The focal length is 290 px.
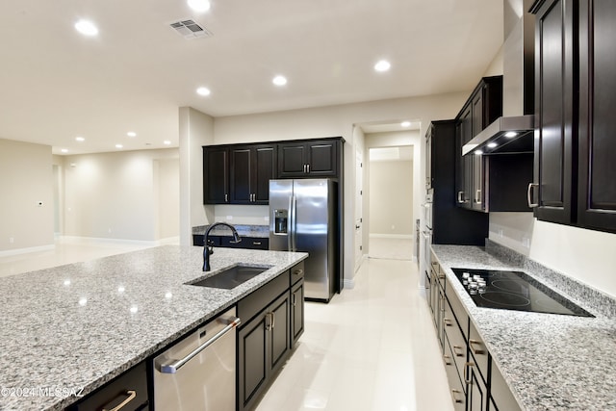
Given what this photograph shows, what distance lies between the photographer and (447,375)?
228 cm

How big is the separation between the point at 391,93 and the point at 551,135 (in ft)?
10.5

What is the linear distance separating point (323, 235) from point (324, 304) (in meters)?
0.96

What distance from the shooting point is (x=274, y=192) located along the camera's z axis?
419 cm

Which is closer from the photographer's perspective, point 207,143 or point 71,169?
point 207,143

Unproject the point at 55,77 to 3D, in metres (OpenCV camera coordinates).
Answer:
(-3.13, -1.58, 3.54)

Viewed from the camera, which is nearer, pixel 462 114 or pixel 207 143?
pixel 462 114

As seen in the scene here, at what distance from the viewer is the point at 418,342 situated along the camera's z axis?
9.55 ft

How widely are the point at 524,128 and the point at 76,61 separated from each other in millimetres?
4175

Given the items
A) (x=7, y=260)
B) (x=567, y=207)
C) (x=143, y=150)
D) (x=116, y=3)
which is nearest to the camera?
(x=567, y=207)

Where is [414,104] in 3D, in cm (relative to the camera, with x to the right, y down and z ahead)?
(159, -151, 426)

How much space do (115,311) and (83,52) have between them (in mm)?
2980

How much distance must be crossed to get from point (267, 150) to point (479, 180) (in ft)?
10.3

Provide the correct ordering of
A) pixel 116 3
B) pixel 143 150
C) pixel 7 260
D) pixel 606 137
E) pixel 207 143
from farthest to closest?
pixel 143 150 > pixel 7 260 > pixel 207 143 > pixel 116 3 > pixel 606 137

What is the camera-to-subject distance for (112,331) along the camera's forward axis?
1.14m

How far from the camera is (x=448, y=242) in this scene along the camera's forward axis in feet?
11.2

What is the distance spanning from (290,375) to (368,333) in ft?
3.57

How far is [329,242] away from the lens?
13.3 feet

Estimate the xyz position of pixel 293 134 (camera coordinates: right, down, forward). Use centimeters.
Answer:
(-25, -121, 486)

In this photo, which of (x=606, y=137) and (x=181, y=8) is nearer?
(x=606, y=137)

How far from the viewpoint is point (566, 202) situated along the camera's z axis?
3.62 ft

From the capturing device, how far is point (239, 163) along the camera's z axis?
484 cm

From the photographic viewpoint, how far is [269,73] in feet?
11.5
